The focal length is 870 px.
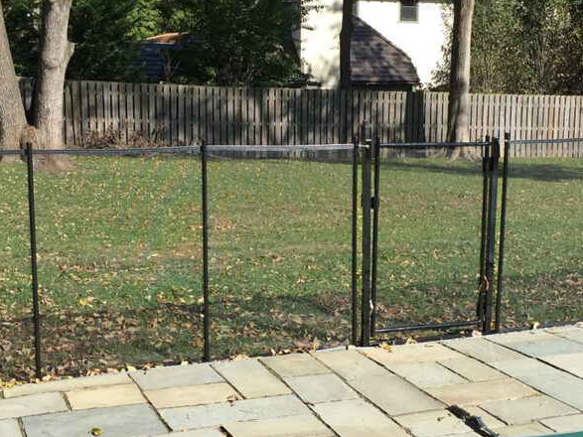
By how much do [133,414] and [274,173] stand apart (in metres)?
2.56

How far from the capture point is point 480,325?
7.08 m

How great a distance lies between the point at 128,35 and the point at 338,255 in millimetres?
16434

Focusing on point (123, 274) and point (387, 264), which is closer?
point (123, 274)

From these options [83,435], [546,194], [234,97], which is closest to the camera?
[83,435]

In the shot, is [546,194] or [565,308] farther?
[546,194]

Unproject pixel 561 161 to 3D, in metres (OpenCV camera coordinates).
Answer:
(4.61, -0.97, 14.55)

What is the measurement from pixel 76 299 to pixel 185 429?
2843mm

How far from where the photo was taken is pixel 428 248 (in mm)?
9624

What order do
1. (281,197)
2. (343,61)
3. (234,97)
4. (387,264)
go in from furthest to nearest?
(343,61)
(234,97)
(387,264)
(281,197)

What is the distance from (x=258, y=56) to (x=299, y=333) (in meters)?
18.7

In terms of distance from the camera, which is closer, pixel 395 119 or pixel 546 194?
pixel 546 194

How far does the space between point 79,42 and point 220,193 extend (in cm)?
1728

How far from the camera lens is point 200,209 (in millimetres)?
7080

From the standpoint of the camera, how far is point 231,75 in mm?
25030

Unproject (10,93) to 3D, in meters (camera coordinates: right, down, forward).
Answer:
(-5.17, -2.30, 16.32)

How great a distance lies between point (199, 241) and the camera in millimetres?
7780

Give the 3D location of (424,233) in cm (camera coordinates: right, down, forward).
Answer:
(154, 18, 992)

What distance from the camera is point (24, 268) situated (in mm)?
8548

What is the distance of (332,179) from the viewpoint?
23.5 ft

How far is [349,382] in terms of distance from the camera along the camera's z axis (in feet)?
19.1

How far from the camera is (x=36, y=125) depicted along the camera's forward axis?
1702cm

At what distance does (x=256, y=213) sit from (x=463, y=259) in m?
3.02
